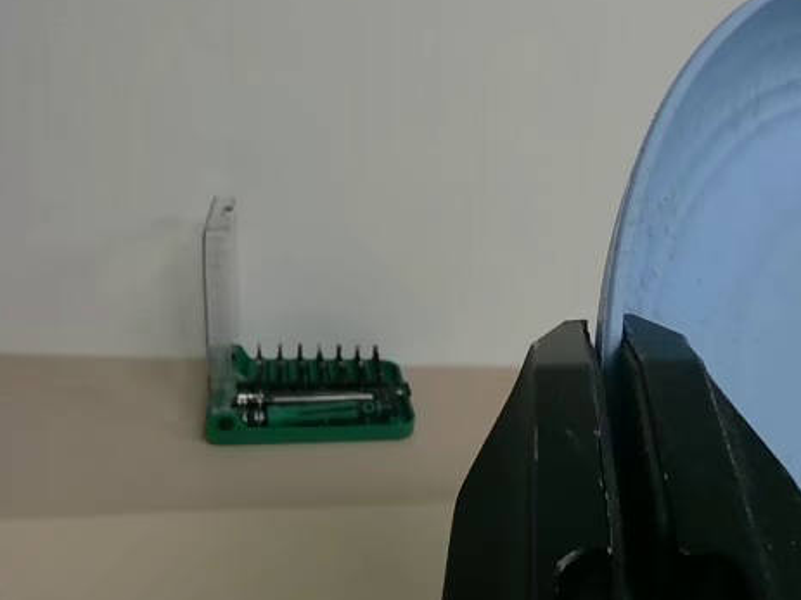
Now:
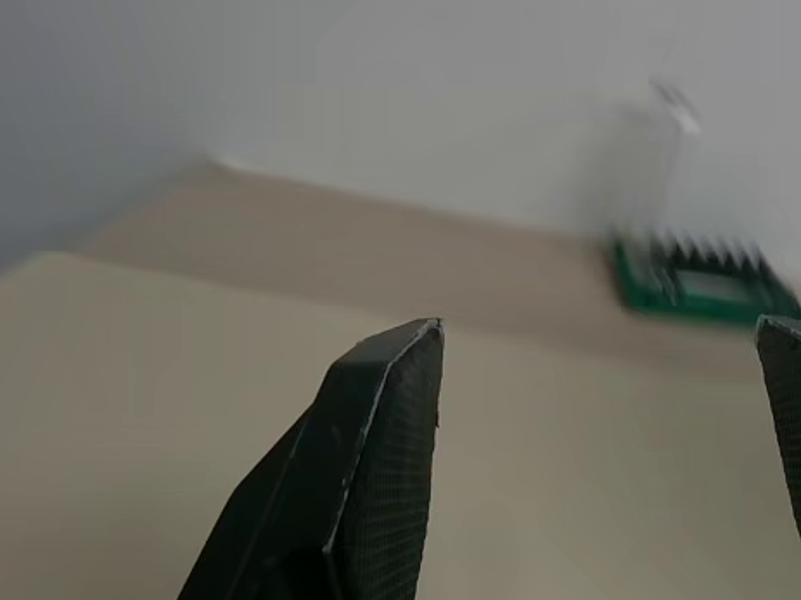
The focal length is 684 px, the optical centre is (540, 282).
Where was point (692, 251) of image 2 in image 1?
[294, 362]
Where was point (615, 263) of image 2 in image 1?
[205, 390]
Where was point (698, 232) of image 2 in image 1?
[306, 338]
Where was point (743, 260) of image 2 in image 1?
[351, 362]
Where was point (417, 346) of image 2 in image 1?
on the gripper
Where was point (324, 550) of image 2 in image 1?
on the gripper
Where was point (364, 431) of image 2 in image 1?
on the gripper
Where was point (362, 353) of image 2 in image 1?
on the gripper
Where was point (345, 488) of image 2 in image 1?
on the gripper
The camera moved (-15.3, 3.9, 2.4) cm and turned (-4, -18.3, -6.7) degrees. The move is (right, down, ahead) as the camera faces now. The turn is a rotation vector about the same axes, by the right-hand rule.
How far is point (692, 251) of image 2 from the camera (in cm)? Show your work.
Match in image 1: (294, 362)
Lens distortion: small
With the camera's turn undone = (294, 362) rotated by (4, 18.3, 6.7) degrees = (518, 295)
Shift in x = 518 - 692 = -174 px
Pixels from centre = 518 - 540 = -22 px
Depth = (focal length × move right - pixels from centre × move ahead) / shift = (684 × (-15.3) - (-22) × 2.4) / (-174) = (-10465.2 - (-52.8)) / (-174) = -10412.4 / (-174) = 59.8 cm
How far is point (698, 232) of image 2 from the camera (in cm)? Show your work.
Match in image 1: (306, 338)
Lens distortion: small
With the camera's turn undone = (306, 338) rotated by (4, 18.3, 6.7) degrees = (531, 274)
Shift in x = 531 - 698 = -167 px
Pixels from centre = 531 - 540 = -9 px
Depth = (focal length × move right - pixels from centre × move ahead) / shift = (684 × (-15.3) - (-9) × 2.4) / (-167) = (-10465.2 - (-21.6)) / (-167) = -10443.6 / (-167) = 62.5 cm
